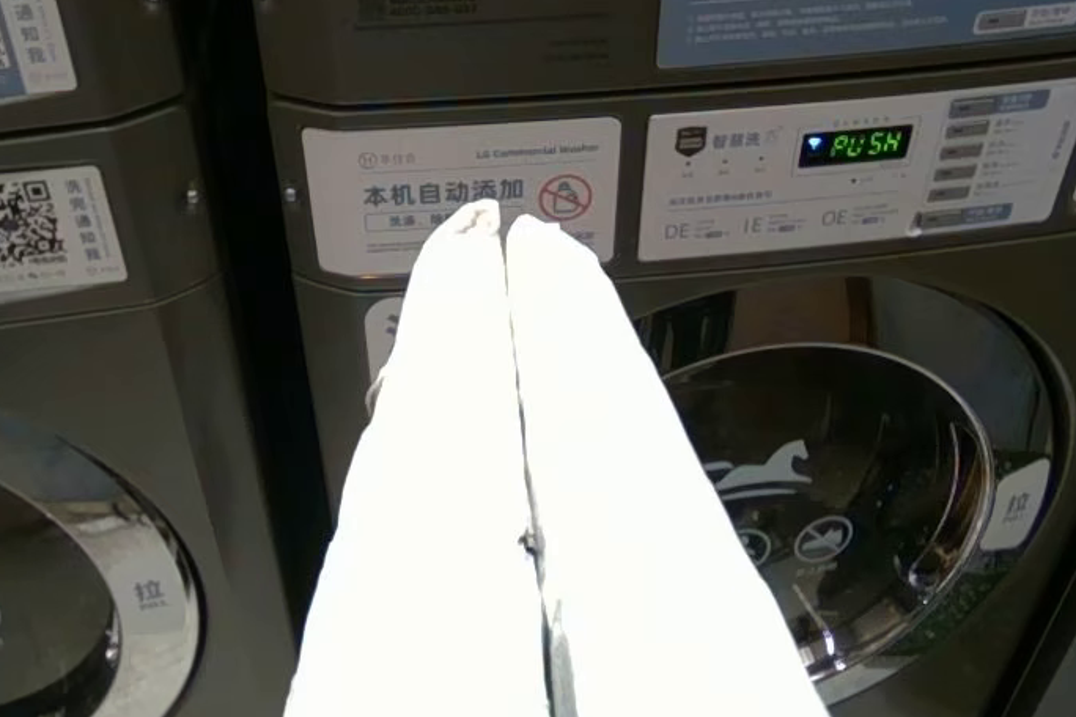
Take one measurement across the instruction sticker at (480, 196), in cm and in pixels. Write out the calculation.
Real span ≈ 19.0 cm
Opposite edges: (312, 203), (617, 191)
Span in the image = √((617 − 312)² + (203 − 191)²) = 305 px
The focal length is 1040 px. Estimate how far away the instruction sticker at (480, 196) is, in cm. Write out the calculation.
Depth = focal length × real span ÷ span in the image = 1040 × 19.0 ÷ 305 = 64.8 cm
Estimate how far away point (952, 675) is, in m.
1.017
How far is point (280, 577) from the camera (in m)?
0.916
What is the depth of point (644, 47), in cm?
58.7
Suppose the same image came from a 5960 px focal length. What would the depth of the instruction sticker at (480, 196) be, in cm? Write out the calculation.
Depth = focal length × real span ÷ span in the image = 5960 × 19.0 ÷ 305 = 371.3 cm
